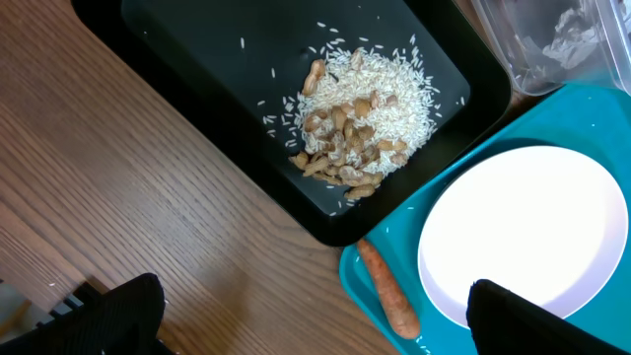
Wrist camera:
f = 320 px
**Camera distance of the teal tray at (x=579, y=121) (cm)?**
27.2 centimetres

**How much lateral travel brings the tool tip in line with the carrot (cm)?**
8.2 centimetres to the right

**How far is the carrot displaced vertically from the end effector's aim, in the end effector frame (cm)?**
17.7 centimetres down

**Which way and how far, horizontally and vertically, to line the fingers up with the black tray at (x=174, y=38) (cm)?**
11.0 centimetres to the left, 6.0 centimetres up

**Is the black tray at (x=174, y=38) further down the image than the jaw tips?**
no

